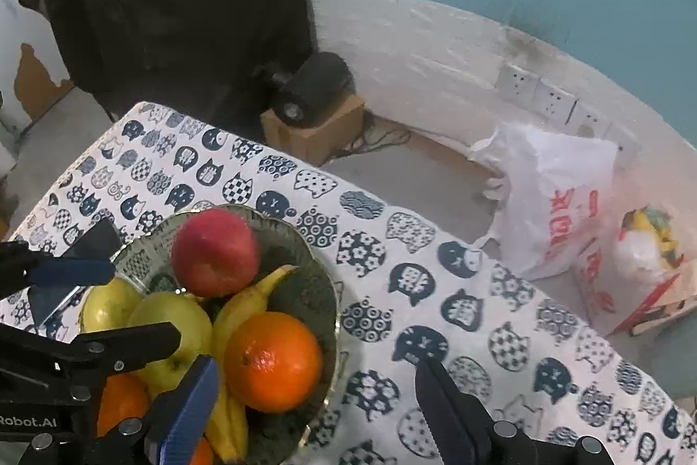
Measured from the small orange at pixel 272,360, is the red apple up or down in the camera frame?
up
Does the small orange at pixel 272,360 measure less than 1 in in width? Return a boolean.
false
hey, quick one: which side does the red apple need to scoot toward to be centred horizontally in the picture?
right
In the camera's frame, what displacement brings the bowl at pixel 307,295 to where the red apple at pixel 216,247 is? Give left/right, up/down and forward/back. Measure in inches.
left 2.6 in; up 1.4 in; back 0.3 in
